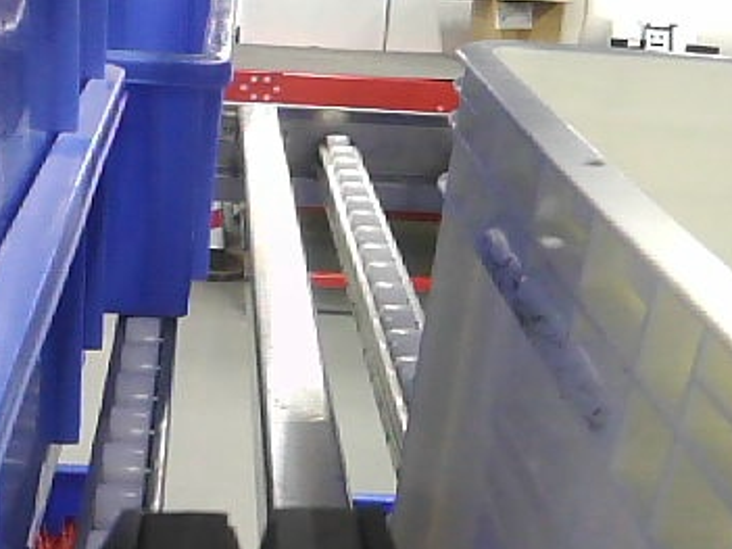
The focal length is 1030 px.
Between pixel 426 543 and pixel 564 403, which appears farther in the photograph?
pixel 426 543

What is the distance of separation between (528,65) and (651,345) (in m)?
0.198

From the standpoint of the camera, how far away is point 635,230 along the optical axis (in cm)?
22.9

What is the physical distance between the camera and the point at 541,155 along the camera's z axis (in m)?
0.284

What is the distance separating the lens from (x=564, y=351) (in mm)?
265

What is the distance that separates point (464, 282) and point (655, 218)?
13.0cm

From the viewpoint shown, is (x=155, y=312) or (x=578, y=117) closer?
(x=578, y=117)

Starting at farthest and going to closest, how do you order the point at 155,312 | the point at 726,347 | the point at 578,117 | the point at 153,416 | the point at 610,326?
the point at 155,312
the point at 153,416
the point at 578,117
the point at 610,326
the point at 726,347

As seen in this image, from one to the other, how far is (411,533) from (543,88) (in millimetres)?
188

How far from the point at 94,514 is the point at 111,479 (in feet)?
0.096

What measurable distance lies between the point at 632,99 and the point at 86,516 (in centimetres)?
30.8

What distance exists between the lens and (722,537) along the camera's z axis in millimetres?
192

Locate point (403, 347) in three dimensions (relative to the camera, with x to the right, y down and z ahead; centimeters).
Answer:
(2.6, 5.0, 71.3)

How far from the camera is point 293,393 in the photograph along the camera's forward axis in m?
0.561

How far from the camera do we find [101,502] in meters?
0.493

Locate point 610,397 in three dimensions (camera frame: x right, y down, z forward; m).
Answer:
(0.054, 0.028, 0.237)

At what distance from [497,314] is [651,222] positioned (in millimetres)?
99

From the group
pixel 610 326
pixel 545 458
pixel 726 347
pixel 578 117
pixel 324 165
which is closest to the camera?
pixel 726 347

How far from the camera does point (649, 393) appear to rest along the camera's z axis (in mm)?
214

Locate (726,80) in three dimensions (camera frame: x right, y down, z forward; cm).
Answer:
(13.3, -7.2, 40.8)

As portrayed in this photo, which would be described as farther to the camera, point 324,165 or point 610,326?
point 324,165

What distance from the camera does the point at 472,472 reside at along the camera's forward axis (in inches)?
13.85

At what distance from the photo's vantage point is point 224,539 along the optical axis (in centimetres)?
10.8
